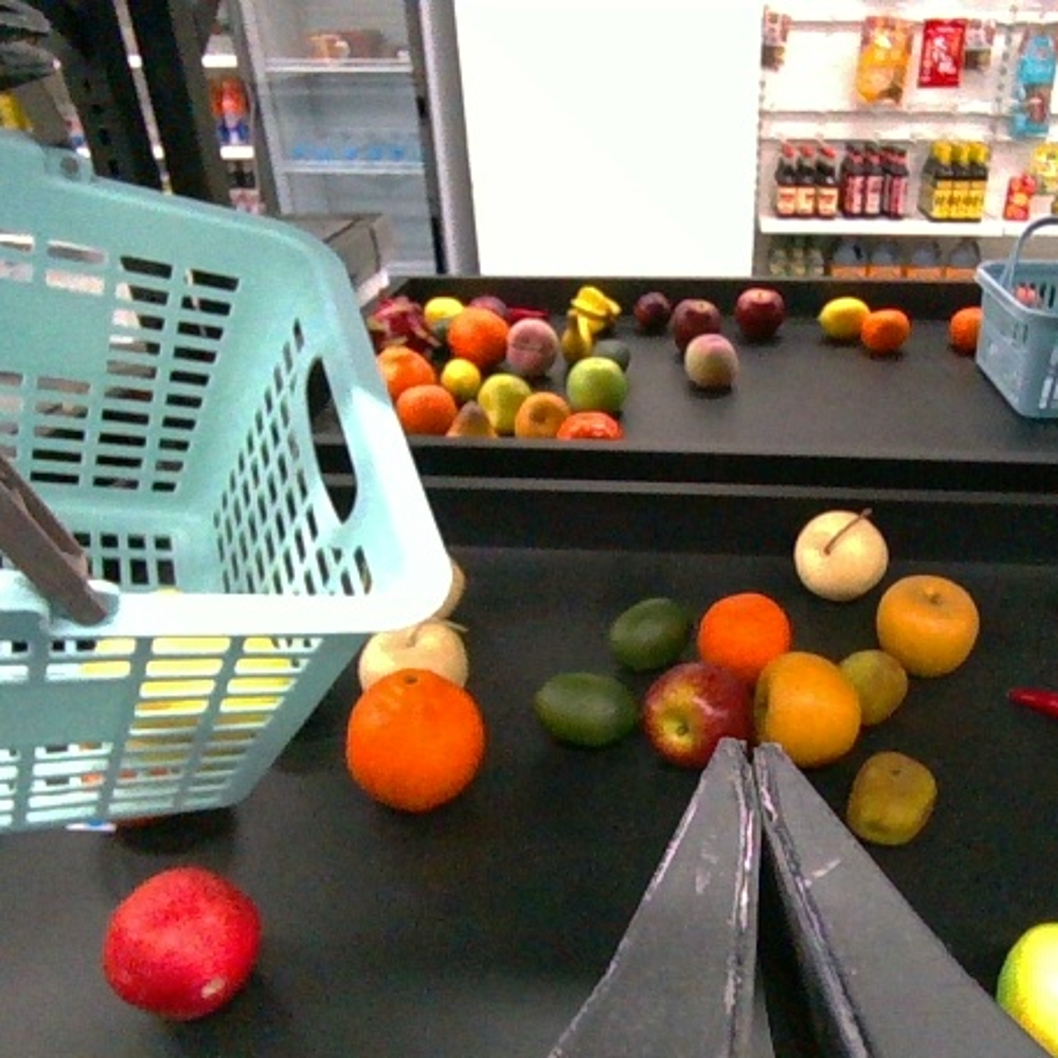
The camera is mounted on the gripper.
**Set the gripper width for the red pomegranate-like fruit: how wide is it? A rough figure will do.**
86 millimeters

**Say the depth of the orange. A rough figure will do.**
633 millimeters

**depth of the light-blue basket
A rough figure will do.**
546 millimeters

